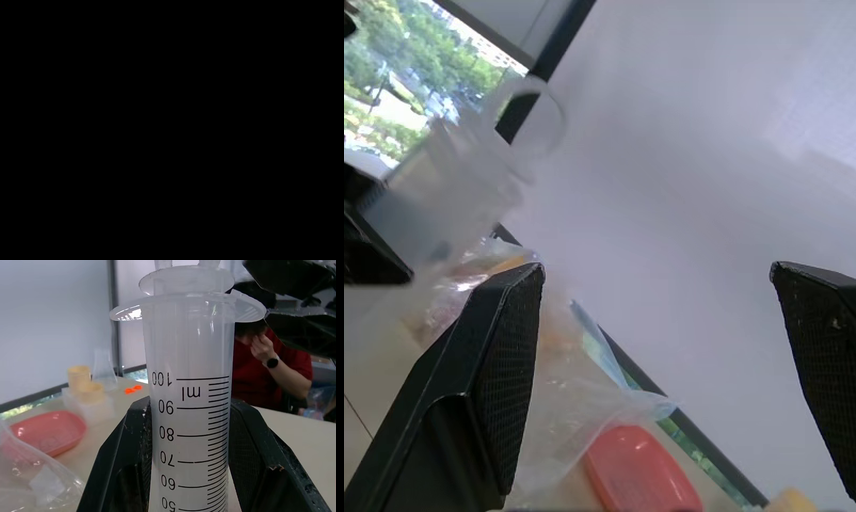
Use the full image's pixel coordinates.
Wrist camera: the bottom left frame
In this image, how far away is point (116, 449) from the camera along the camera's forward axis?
0.064 meters

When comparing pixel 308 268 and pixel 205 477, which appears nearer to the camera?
pixel 205 477

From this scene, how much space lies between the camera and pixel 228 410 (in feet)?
0.266

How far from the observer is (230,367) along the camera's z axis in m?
0.080

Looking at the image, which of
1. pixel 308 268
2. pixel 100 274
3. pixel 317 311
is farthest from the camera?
pixel 100 274

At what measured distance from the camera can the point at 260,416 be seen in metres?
0.075

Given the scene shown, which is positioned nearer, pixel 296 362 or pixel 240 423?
pixel 240 423

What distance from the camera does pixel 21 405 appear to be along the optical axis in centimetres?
66.0

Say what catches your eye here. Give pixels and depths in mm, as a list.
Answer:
- syringe [192, 391]: 74 mm

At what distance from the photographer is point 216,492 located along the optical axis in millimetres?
85

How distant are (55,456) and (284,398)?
3.216 feet

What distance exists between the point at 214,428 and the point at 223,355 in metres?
0.027

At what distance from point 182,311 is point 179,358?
0.054 ft

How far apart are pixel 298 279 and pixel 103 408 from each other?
458 millimetres

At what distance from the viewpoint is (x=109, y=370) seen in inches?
25.02

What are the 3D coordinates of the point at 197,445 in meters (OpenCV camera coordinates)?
(0.011, 0.022, 0.079)

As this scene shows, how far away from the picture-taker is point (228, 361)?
0.258ft

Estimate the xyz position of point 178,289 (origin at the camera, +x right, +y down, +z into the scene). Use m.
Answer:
(0.004, -0.036, 0.076)
